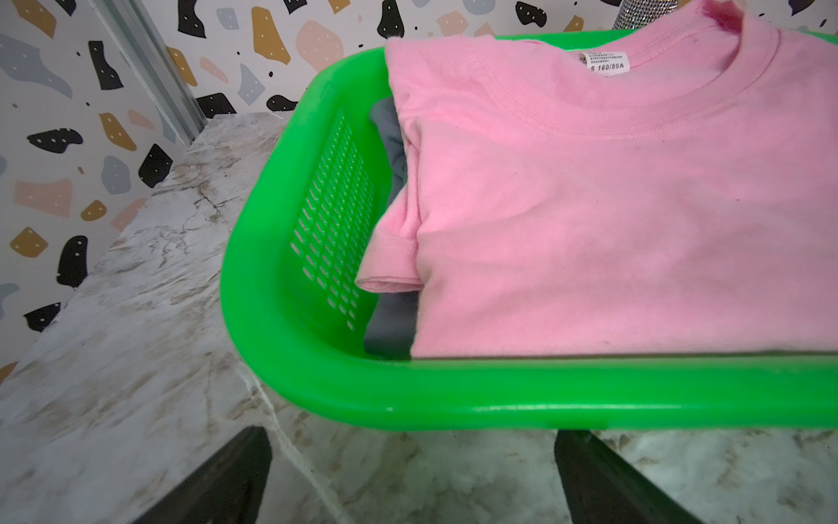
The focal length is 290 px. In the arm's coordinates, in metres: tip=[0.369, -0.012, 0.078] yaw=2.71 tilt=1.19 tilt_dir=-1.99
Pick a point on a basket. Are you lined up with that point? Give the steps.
Basket: pixel (315, 299)
Where the gripper would land, going straight down: (415, 435)
Offset right in the image ≈ -0.047 m
Offset up in the image ≈ 0.057 m
Image right, in the arm's axes = (cos(yaw), sin(yaw)) = (cos(2.71), sin(2.71)) = (-0.908, 0.418)
Image up, in the arm's axes = (-sin(yaw), cos(yaw)) = (-0.418, -0.908)
Move = offset right · image right + offset up · image up = -0.047 · (-0.908, 0.418) + 0.057 · (-0.418, -0.908) = (0.019, -0.071) m
Target = tip + move = (0.369, -0.012) + (0.019, -0.071) = (0.388, -0.083) m
Distance to move = √(0.019² + (-0.071)²) = 0.073 m
Lined up (within 0.02 m)? 0.073 ≥ 0.02, so no
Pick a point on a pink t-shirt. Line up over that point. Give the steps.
Pink t-shirt: pixel (609, 215)
Where the gripper would land, going straight down: (415, 435)
Offset right in the image ≈ 0.091 m
Offset up in the image ≈ 0.083 m
Image right, in the arm's axes = (cos(yaw), sin(yaw)) = (cos(2.71), sin(2.71)) = (-0.908, 0.418)
Image up, in the arm's axes = (-sin(yaw), cos(yaw)) = (-0.418, -0.908)
Move = offset right · image right + offset up · image up = 0.091 · (-0.908, 0.418) + 0.083 · (-0.418, -0.908) = (-0.117, -0.037) m
Target = tip + move = (0.369, -0.012) + (-0.117, -0.037) = (0.252, -0.049) m
Distance to move = √((-0.117)² + (-0.037)²) = 0.123 m
Lined up before moving (within 0.02 m)? 0.123 ≥ 0.02, so no
